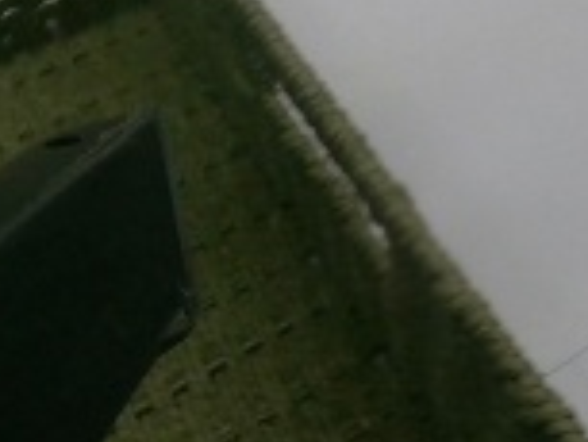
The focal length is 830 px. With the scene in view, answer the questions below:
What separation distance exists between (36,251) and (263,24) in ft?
0.478

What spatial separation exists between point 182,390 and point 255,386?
0.023m

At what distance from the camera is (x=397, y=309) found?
217mm

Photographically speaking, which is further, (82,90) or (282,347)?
(82,90)

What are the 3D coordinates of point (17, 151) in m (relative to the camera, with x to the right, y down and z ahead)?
(-0.100, -0.026, 0.345)

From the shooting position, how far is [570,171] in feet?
1.027

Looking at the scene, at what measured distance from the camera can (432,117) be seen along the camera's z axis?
1.101 ft

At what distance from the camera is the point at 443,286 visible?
165mm

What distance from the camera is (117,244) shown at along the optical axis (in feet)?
0.280

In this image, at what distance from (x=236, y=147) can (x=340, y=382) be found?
0.106 meters

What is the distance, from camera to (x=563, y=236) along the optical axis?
29.8cm

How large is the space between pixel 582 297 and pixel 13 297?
245 mm

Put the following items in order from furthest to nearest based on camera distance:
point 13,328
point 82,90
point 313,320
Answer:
point 82,90, point 313,320, point 13,328

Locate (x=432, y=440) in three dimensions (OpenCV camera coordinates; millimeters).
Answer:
(44, 69, 260)

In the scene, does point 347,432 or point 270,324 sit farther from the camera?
point 270,324

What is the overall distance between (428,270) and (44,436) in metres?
0.104

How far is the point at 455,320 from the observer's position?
0.543ft

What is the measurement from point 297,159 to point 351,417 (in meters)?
0.084

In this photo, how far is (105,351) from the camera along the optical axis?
0.276 feet

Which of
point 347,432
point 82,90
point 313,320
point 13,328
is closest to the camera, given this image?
point 13,328

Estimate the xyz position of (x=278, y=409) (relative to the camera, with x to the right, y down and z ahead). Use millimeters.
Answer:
(-4, 60, 274)

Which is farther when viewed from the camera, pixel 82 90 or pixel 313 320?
pixel 82 90

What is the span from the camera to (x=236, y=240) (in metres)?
0.310
